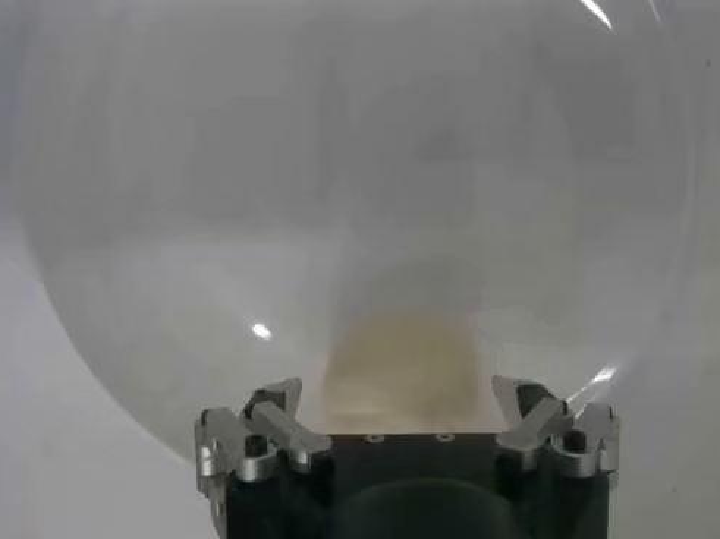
The spot at pixel <186, 481> is at a depth of 26 centimetres.
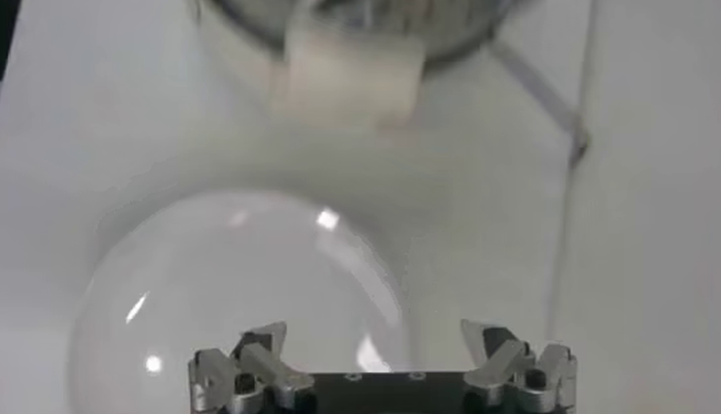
The spot at pixel <212, 75> is at a depth of 44 centimetres.
